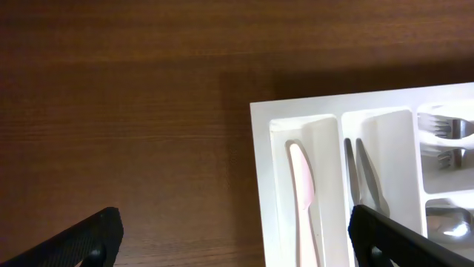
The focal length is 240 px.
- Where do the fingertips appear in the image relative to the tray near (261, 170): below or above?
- Below.
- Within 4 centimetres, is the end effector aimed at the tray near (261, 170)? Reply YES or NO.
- NO.
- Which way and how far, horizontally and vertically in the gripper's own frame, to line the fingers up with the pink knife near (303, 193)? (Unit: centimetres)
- Right: 8.3 centimetres, down: 12.9 centimetres.
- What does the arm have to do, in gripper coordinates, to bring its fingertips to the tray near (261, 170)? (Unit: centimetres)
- Right: 2.5 centimetres, down: 7.5 centimetres, forward: 14.2 centimetres.
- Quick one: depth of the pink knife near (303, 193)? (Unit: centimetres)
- About 30.3 centimetres.
